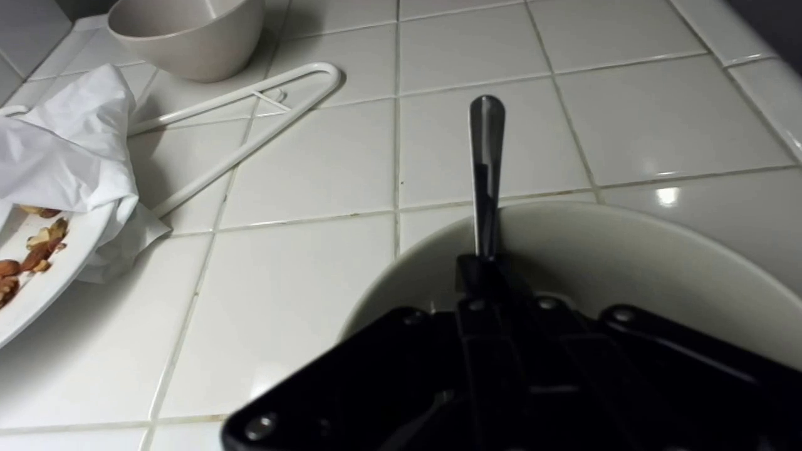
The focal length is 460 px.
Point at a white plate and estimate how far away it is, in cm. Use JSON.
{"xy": [46, 284], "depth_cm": 23.4}
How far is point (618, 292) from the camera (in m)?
0.175
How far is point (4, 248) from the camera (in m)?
0.272
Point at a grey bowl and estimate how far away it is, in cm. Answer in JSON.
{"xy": [193, 36], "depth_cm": 32.8}
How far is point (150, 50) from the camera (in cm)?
33.2
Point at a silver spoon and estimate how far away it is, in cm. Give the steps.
Pixel: (489, 113)
Edge pixels: (487, 95), (487, 259)
Apparent span = 259 − 95 = 164 px
Physical span ≈ 5.9 cm
Depth = focal length × physical span / apparent span = 460 × 5.9 / 164 = 16.5 cm
